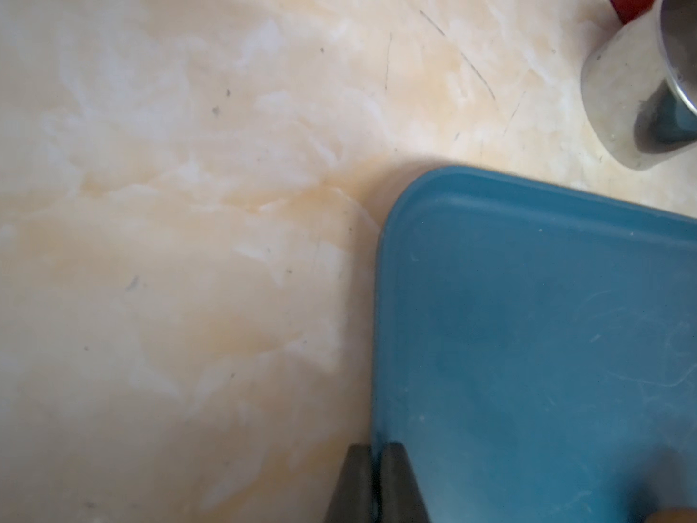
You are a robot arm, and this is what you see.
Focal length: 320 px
Input: How far in front of the tool tip does the blue tray at <601, 338> sit along the approach axis, ignoring sideways offset in centimeters?
Output: 5
Input: Does aligning the hand with the blue tray at <601, 338> involve moving right? Write 1 for yes and 0 for no.
Output: 1
